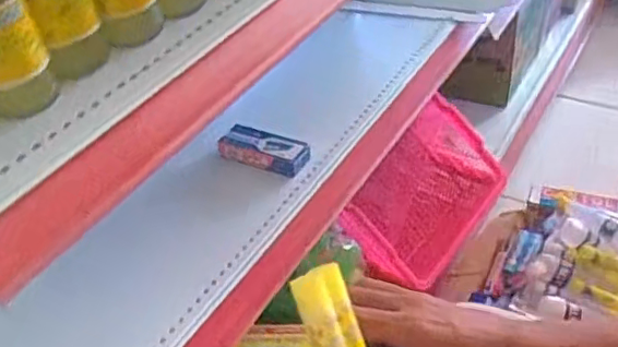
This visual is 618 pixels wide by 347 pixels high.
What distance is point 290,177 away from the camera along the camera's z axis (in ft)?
2.335

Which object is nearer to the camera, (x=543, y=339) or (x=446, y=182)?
(x=543, y=339)

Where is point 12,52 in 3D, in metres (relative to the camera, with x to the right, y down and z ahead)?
(-0.185, -0.075, 0.394)

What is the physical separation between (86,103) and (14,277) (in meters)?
0.129

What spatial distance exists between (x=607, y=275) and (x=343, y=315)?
0.619 metres

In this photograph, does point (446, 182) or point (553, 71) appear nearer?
point (446, 182)

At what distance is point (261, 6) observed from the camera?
54.0cm

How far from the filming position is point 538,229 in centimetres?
94.1

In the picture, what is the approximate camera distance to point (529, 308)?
829mm

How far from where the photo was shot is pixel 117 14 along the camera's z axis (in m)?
0.457

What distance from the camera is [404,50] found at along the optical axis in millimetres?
1022

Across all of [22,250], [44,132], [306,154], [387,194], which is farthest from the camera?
[387,194]

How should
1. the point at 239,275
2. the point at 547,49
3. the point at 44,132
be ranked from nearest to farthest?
1. the point at 44,132
2. the point at 239,275
3. the point at 547,49

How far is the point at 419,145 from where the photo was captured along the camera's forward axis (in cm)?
108.0

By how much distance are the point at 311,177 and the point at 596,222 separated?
1.480 feet

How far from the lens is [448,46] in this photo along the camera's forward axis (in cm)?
90.3

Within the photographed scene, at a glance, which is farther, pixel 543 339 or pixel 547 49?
pixel 547 49

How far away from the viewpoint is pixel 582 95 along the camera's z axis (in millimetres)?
1755

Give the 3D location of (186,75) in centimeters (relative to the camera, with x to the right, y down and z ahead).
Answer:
(-9.3, -7.4, 47.5)

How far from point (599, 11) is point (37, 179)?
164.3cm

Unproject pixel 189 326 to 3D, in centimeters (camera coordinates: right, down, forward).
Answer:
(-11.1, 14.2, 58.3)

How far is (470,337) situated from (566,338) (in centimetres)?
5.8

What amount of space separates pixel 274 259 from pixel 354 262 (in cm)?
16.8
